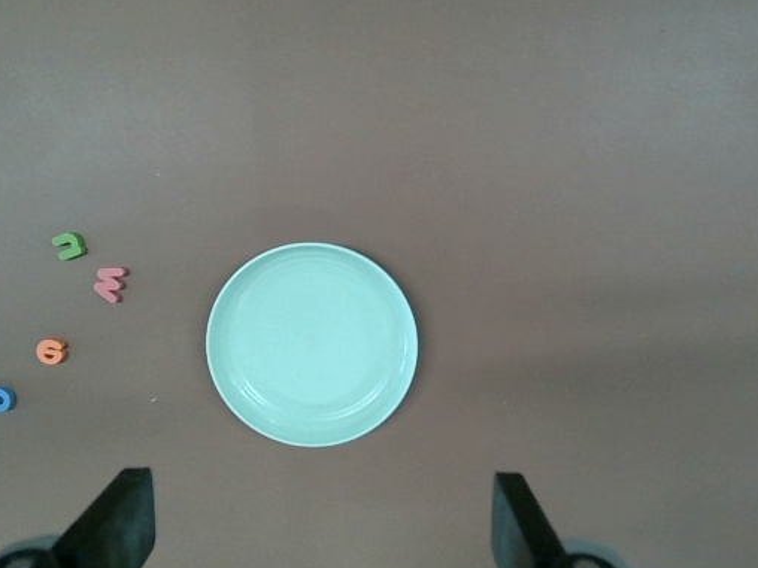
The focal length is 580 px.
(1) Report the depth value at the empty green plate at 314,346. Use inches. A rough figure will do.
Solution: approx. 22 inches
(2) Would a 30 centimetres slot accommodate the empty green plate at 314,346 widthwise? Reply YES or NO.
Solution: YES
